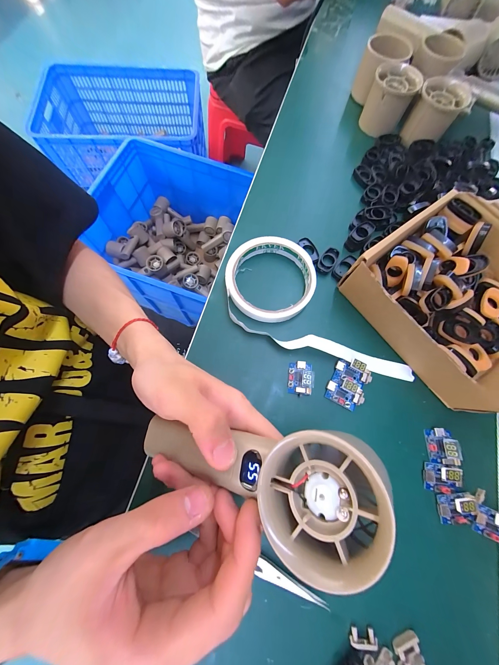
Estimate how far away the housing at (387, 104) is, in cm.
32.0
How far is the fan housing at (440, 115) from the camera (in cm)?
30.9
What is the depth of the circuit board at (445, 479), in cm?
20.2
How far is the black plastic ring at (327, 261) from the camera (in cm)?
26.6
